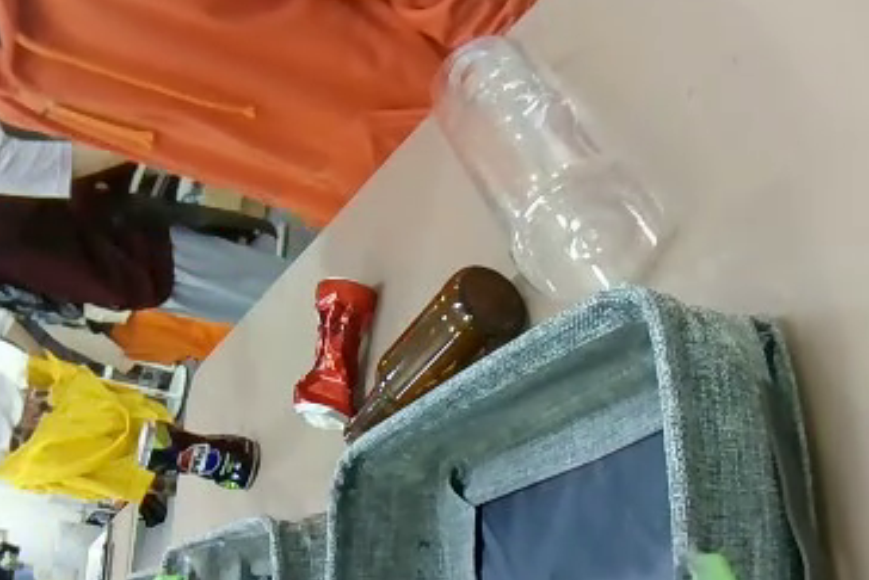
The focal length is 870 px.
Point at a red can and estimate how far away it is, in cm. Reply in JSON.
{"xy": [340, 349], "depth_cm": 72.4}
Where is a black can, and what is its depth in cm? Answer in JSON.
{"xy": [206, 461], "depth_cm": 95.8}
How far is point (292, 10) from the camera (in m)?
0.745
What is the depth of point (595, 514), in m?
0.431
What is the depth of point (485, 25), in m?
0.766
